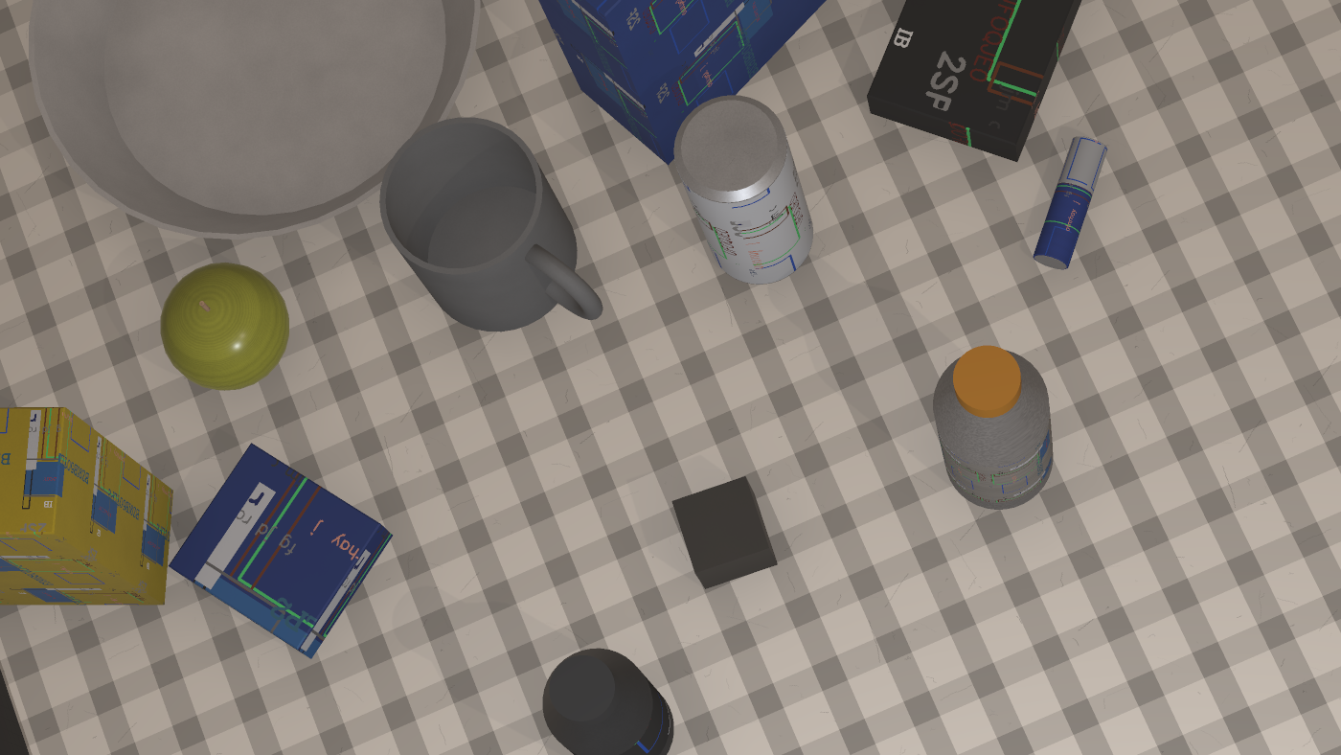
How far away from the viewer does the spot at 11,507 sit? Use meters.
1.33 metres.
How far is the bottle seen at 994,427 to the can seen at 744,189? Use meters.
0.16 metres.
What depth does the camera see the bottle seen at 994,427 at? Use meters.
1.32 metres.
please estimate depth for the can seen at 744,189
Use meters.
1.36 metres.
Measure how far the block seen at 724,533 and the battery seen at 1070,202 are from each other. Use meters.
0.24 metres.
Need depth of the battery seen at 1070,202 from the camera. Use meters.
1.45 metres.
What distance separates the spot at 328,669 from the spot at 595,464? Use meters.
0.17 metres.
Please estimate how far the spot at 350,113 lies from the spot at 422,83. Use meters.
0.04 metres.
